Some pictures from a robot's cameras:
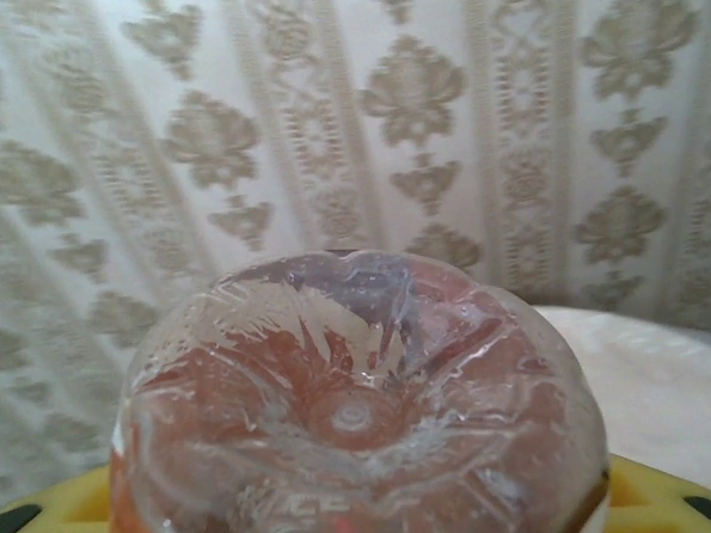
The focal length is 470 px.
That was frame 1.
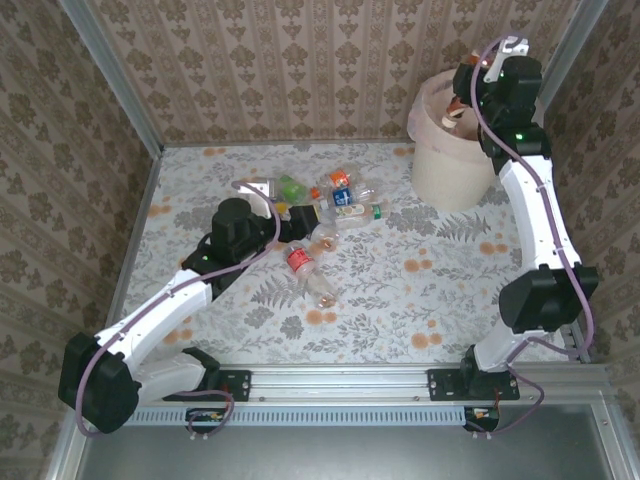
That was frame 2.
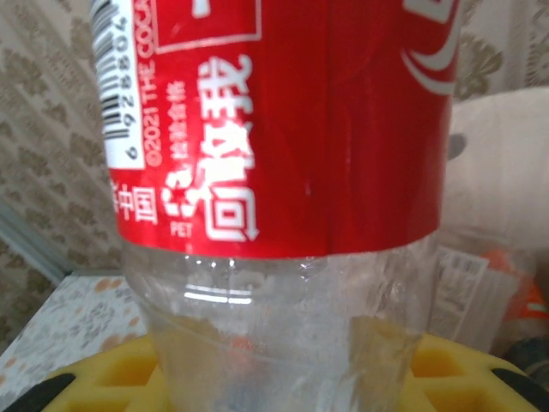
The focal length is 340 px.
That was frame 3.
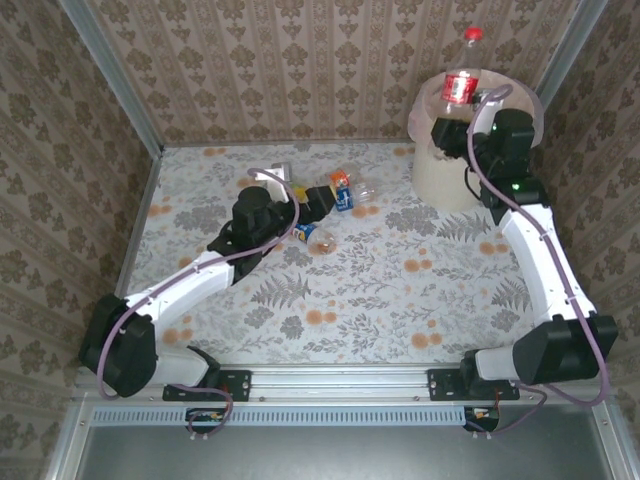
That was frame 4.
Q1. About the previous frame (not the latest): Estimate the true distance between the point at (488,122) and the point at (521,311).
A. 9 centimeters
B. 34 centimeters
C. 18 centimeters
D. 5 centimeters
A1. C

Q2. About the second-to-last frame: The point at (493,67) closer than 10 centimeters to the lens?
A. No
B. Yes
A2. A

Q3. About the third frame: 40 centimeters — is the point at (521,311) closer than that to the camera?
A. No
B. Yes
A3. B

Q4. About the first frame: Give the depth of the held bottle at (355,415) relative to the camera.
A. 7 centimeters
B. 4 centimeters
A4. A

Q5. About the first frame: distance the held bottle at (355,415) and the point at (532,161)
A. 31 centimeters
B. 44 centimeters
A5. A

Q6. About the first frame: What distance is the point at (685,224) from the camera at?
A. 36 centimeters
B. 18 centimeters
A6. A

